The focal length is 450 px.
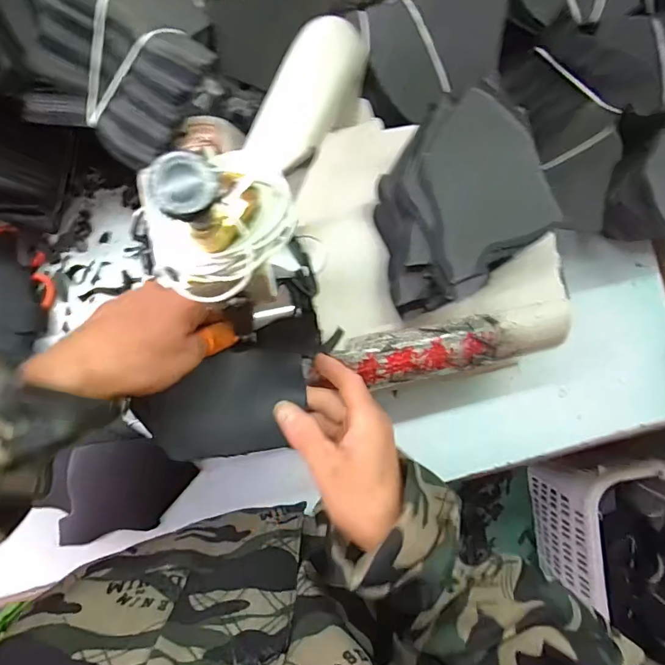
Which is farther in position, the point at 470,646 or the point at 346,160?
the point at 346,160

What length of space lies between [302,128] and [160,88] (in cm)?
14.5

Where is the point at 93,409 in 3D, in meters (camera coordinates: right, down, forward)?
(-0.132, 0.042, 0.248)

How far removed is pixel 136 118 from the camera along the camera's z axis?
0.35m

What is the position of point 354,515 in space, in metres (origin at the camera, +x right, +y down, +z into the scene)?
(0.014, 0.117, 0.288)

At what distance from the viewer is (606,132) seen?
434mm

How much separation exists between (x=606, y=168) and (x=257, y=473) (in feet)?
1.58

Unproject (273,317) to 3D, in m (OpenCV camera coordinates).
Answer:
(-0.049, -0.012, 0.367)

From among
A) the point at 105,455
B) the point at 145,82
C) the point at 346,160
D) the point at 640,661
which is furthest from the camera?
the point at 640,661

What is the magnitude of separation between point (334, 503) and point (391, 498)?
0.122ft

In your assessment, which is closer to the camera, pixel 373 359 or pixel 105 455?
pixel 373 359

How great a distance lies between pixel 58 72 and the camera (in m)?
0.34

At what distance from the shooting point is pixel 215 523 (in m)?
0.43

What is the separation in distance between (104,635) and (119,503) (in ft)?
0.73

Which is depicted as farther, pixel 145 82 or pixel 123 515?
pixel 123 515

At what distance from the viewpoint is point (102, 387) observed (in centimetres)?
25.9

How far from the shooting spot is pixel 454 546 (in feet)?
0.93

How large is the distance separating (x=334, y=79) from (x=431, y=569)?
1.000ft

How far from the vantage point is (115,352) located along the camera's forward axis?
0.27 metres

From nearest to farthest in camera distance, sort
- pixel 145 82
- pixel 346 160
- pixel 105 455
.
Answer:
pixel 145 82 → pixel 346 160 → pixel 105 455

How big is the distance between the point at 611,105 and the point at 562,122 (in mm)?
53

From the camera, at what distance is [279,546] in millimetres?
370

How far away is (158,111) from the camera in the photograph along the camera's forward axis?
0.35 m
